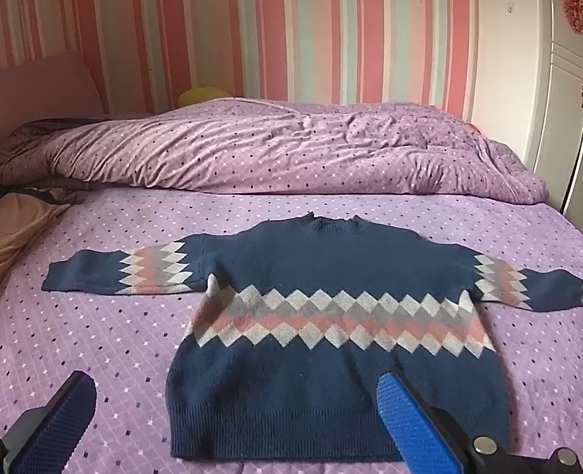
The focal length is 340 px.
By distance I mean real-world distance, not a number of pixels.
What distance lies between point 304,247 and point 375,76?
141.9 cm

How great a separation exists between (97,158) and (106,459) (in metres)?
0.915

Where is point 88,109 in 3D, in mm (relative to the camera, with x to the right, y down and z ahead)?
(-1080, -747, 1577)

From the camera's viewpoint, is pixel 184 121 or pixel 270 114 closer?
pixel 184 121

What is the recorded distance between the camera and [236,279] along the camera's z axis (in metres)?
0.647

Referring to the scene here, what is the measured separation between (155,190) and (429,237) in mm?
816

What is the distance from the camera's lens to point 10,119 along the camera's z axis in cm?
100.5

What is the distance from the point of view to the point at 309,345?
52.4cm

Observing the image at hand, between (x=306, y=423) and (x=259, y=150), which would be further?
(x=259, y=150)

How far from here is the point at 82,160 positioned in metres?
0.953

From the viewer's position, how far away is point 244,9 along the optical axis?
1.528 meters

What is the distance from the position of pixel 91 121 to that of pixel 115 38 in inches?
30.63

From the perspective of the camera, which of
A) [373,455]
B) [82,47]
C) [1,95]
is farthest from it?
[82,47]

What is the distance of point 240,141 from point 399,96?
1.211 m

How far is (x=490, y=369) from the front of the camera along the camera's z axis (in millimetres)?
482

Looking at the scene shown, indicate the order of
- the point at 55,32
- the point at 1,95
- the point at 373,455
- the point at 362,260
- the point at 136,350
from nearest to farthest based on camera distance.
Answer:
1. the point at 373,455
2. the point at 136,350
3. the point at 362,260
4. the point at 1,95
5. the point at 55,32

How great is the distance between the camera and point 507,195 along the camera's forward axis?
1.066 metres

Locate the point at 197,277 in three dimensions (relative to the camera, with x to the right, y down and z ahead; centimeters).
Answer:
(-18.5, 8.0, 66.4)

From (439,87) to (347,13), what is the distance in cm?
65.5

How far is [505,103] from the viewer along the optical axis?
1421 millimetres

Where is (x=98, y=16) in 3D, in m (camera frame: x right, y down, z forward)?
(-1.009, -1.316, 1.446)

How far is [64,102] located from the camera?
4.502 ft

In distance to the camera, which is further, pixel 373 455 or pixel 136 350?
pixel 136 350
